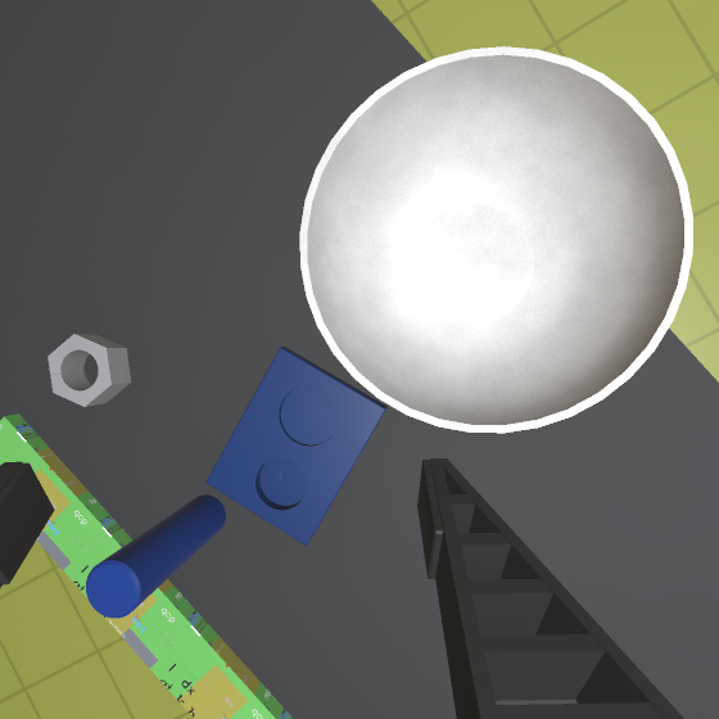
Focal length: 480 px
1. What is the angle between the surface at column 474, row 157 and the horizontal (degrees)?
41
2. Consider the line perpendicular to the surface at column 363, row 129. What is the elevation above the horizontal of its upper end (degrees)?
13
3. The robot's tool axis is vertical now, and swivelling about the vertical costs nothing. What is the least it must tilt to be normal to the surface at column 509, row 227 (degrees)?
0
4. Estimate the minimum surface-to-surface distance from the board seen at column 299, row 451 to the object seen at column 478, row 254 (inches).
1.0
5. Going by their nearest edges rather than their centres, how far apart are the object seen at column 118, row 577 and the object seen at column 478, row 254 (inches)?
4.0
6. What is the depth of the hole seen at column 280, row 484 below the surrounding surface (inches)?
0.3
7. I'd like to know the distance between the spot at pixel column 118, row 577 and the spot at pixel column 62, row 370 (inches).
4.7
